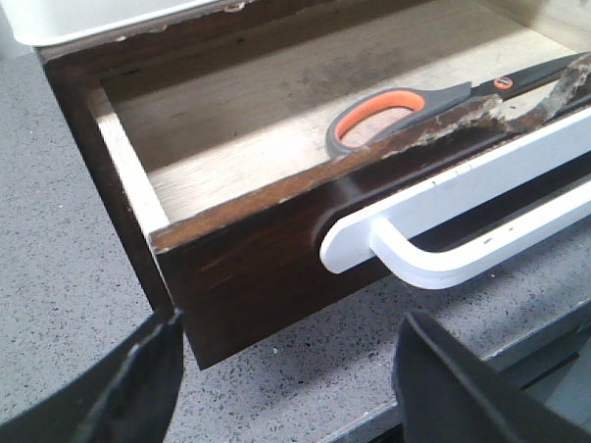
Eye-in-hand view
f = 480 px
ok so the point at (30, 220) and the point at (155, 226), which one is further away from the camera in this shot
The point at (30, 220)
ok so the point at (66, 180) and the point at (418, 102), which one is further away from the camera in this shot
The point at (66, 180)
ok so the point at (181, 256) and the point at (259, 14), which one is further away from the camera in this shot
The point at (259, 14)
